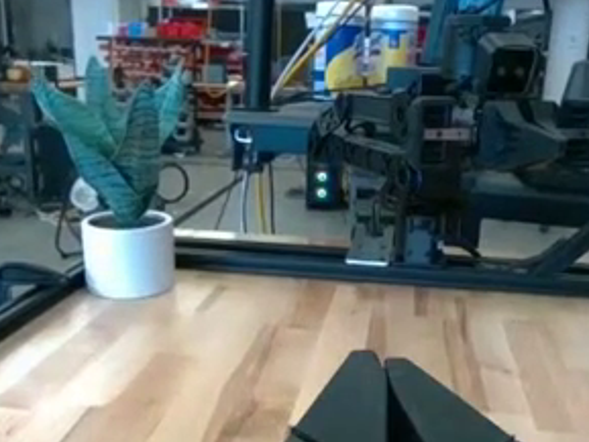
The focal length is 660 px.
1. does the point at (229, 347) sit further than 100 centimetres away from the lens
Nope.
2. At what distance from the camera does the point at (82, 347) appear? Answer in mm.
That's 481 millimetres.
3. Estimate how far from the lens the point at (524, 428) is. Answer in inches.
Roughly 14.8 inches.
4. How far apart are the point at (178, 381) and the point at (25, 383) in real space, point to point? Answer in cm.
Roughly 10.0 centimetres.
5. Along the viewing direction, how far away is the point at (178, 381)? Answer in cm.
Maybe 43.6 centimetres.
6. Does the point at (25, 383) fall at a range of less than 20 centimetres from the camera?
Nope.
